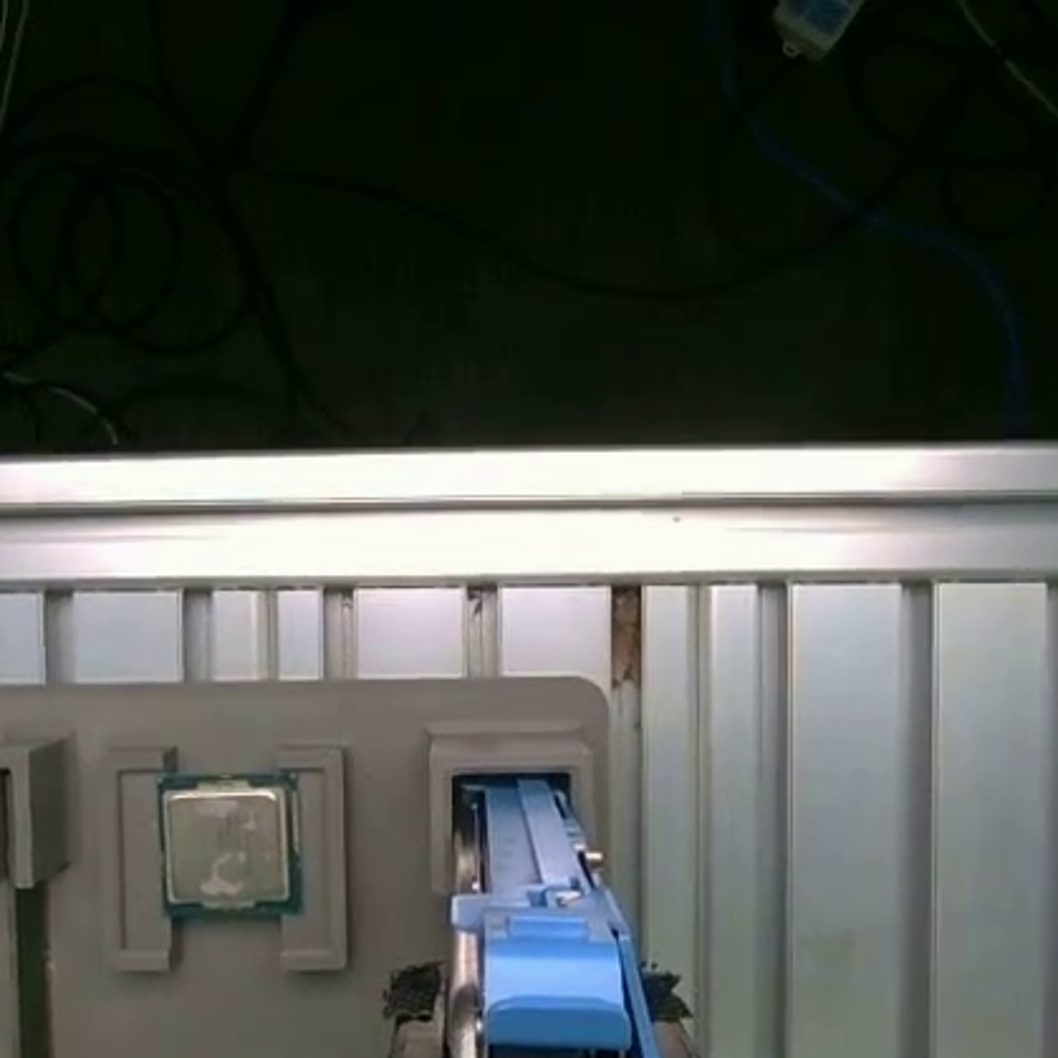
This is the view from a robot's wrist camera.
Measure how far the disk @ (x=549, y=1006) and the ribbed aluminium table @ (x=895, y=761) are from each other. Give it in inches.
approx. 7.5 in
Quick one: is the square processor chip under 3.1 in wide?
yes
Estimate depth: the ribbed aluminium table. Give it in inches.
approx. 10.8 in
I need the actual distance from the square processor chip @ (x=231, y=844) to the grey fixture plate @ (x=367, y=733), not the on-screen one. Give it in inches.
approx. 1.8 in
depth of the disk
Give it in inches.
approx. 4.8 in
